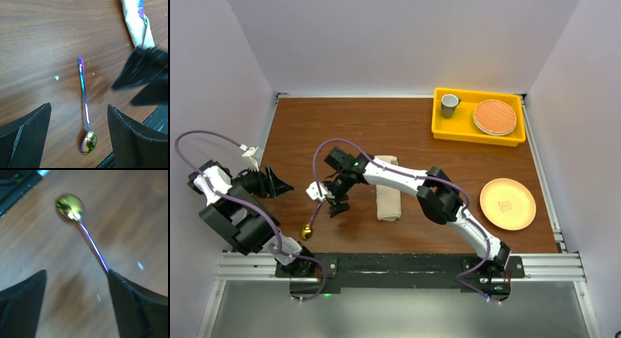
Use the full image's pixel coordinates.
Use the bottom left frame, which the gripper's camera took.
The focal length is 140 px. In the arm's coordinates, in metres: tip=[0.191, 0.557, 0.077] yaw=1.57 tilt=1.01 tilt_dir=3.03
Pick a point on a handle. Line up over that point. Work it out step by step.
Handle: pixel (94, 247)
Spot straight below the gripper: (70, 273)
Offset right in the image: about 0.037 m
Offset up in the image: about 0.039 m
Image right, in the arm's axes = (cos(yaw), sin(yaw)) = (cos(1.57), sin(1.57)) = (0.001, 1.000)
Image up, in the arm's axes = (-sin(yaw), cos(yaw)) = (-1.000, 0.001)
Move = offset right * image right + offset up * image up = 0.037 * (0.001, 1.000) + 0.039 * (-1.000, 0.001) = (-0.039, 0.037) m
Target = tip + move = (0.191, 0.557) + (-0.039, 0.037) = (0.152, 0.594) m
Distance to move = sqrt((-0.039)^2 + 0.037^2) = 0.054 m
Lined up before the move (within 0.02 m)? 0.054 >= 0.02, so no
